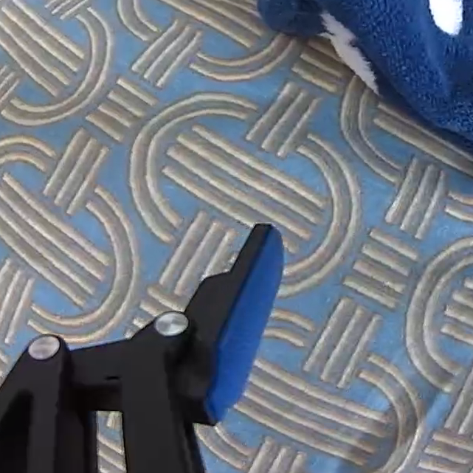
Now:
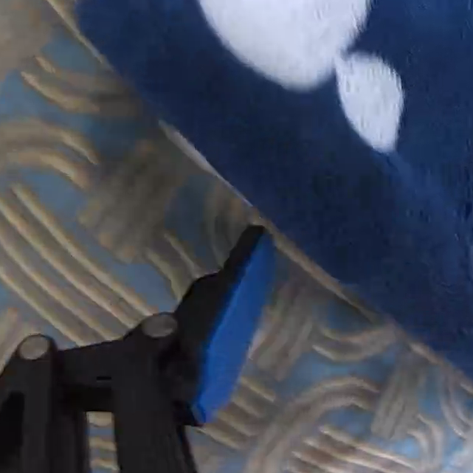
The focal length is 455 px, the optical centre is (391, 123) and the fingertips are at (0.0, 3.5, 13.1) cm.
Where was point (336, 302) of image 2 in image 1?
[459, 172]
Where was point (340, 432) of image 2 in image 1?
out of view
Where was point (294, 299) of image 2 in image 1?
[421, 171]
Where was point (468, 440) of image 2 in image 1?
out of view
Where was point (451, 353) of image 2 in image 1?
out of view
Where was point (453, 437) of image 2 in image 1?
out of view
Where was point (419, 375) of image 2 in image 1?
out of view
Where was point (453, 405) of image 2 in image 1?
out of view
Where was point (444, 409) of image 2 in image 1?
out of view
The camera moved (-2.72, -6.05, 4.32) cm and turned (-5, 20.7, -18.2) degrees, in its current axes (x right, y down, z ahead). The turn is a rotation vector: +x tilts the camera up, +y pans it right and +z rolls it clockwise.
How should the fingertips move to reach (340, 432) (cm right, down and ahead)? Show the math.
In image 1: out of view, so can't triangulate
Depth by eye ≈ 13.7 cm
Right of the camera ≈ -1.9 cm
Down from the camera ≈ 11.2 cm
From the fingertips = (right, down, depth) - fingertips = (-1.9, 11.2, 13.7) - (0.0, 3.5, 13.1) = (-1.9, 7.7, 0.6) cm
Would the fingertips close on that exact spot? no
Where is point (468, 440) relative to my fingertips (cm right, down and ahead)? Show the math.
In image 1: out of view, so can't triangulate
Depth by eye ≈ 17.4 cm
Right of the camera ≈ 3.6 cm
Down from the camera ≈ 14.9 cm
From the fingertips = (right, down, depth) - fingertips = (3.6, 14.9, 17.4) - (0.0, 3.5, 13.1) = (3.6, 11.4, 4.3) cm
Would the fingertips close on that exact spot? no
